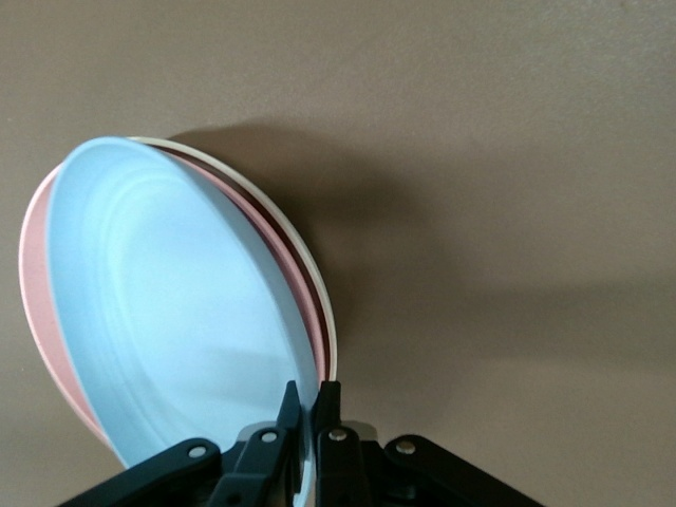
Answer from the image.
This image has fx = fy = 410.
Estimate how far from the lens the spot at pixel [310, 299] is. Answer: 169 millimeters
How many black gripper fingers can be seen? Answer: Two fingers
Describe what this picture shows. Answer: A black robotic gripper is at the edge of a stack of round, pastel-coloured dishes in front of a plain brownish-beige surface.
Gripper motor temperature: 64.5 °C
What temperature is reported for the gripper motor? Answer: The gripper motor temperature is 64.5 °C.
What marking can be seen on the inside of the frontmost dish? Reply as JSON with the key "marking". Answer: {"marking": "faint concentric rings"}
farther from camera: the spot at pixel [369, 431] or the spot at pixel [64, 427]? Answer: the spot at pixel [64, 427]
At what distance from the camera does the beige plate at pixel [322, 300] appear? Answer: 177 millimeters
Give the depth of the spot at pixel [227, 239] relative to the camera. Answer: 184 millimeters
